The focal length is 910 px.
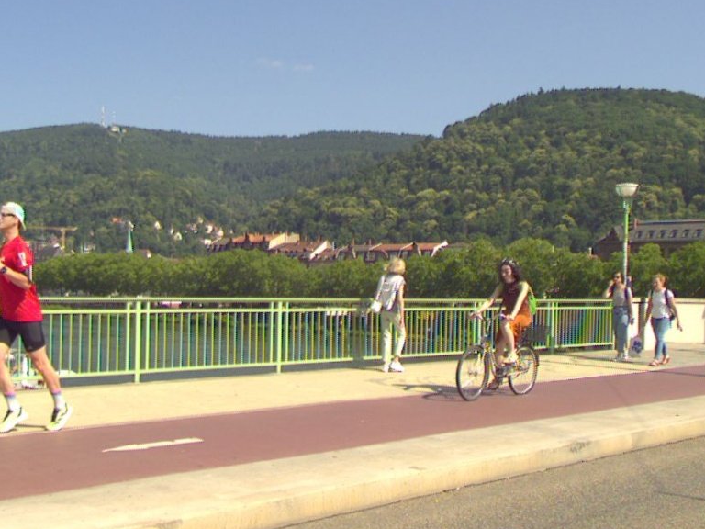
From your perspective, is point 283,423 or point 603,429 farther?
point 603,429

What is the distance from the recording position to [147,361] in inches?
445

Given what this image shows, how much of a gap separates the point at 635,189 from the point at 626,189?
7.1 inches

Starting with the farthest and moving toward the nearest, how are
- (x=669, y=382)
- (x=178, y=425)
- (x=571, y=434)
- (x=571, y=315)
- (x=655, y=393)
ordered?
(x=571, y=315)
(x=669, y=382)
(x=655, y=393)
(x=571, y=434)
(x=178, y=425)

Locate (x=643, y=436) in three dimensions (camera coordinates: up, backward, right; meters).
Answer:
(-1.67, -9.53, 2.87)

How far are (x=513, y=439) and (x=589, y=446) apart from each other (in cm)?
87

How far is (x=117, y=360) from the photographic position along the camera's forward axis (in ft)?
35.4

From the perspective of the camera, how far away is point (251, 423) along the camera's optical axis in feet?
27.7

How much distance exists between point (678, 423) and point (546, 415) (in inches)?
55.6

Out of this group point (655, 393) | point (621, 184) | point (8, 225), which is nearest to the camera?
point (8, 225)

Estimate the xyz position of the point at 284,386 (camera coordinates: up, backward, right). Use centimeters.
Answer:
(-146, -1134, -88)

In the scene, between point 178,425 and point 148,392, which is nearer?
point 178,425

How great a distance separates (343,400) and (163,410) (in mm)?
2184

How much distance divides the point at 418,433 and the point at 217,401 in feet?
8.27

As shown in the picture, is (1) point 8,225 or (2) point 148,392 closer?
(1) point 8,225

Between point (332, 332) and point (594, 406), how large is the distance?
4.35 metres

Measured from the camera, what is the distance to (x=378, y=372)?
1343 cm

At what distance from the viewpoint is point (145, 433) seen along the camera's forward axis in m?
7.71

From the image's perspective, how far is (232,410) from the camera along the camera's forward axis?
925 cm

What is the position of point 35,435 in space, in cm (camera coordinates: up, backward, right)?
(-139, -735, -266)

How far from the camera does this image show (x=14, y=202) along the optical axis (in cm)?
732

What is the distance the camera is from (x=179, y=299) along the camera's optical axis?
11.7 metres

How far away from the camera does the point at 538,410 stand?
10.3 m
